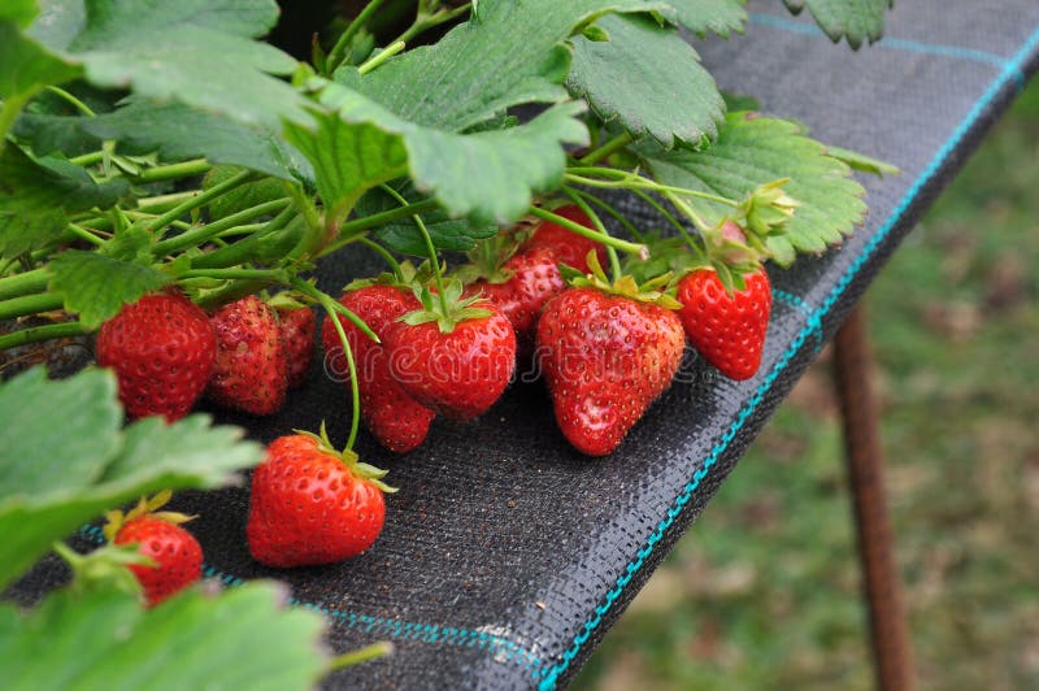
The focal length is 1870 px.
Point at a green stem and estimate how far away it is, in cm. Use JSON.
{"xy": [350, 364], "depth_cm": 43.6}
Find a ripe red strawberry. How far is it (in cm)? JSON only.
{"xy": [374, 366], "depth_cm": 45.7}
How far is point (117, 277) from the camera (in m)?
0.416
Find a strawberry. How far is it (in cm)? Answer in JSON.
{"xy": [607, 357], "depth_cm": 45.5}
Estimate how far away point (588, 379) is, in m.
0.456
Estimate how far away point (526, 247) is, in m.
0.490
